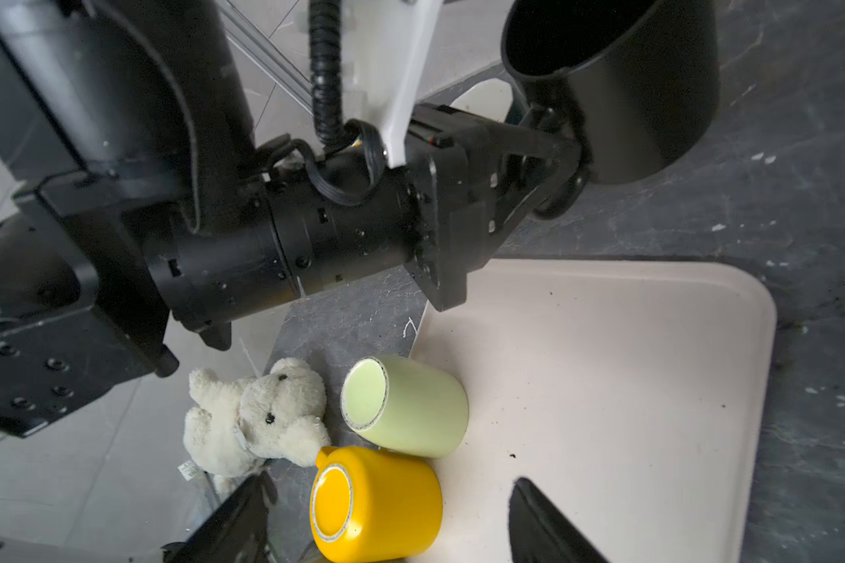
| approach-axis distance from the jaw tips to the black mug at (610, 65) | 10.2 cm. |
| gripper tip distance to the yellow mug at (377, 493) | 19.1 cm. |
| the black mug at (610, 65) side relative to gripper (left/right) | Right. |
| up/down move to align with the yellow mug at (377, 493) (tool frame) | 15.7 cm down. |
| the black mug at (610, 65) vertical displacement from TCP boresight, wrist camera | 10.6 cm up. |
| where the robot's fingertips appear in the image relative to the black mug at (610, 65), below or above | Below. |
